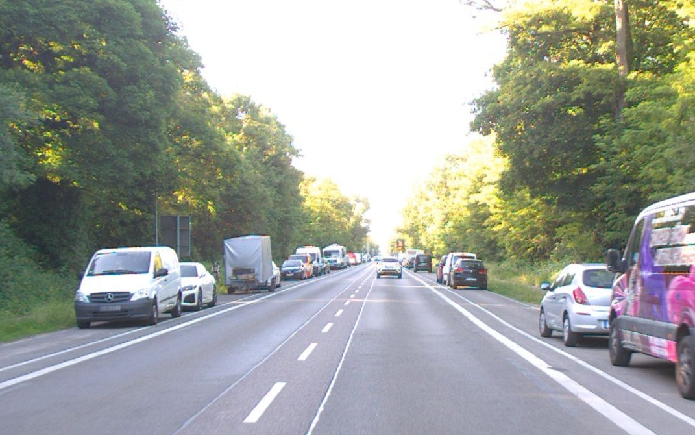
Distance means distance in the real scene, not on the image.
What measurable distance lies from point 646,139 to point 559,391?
84.4ft

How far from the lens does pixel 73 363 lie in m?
16.4

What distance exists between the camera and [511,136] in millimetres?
46905

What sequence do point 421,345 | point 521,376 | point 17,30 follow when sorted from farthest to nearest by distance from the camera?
point 17,30 → point 421,345 → point 521,376

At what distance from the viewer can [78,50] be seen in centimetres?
4106

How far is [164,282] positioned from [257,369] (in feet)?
43.1

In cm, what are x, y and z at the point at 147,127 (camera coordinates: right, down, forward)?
(-849, -364, 4550)

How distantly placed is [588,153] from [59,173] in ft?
74.5

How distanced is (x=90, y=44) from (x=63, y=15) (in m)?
1.44

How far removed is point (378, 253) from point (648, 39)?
33.9m

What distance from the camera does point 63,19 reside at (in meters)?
40.2

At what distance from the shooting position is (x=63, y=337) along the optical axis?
894 inches

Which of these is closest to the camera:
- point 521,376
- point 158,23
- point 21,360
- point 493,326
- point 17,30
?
point 521,376

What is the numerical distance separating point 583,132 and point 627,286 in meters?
30.4

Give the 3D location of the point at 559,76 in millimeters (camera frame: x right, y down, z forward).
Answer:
(9087, -5780, 44678)

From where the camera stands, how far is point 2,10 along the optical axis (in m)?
38.7

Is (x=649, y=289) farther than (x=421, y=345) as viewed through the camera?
No

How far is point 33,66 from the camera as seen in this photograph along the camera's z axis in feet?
142

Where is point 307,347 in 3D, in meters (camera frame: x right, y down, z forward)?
(-0.68, 2.11, 17.83)

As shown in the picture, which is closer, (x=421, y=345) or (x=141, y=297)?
(x=421, y=345)

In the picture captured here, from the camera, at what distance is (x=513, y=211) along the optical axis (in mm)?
72465

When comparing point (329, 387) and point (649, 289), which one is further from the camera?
point (649, 289)

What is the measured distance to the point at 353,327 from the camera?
76.1 ft
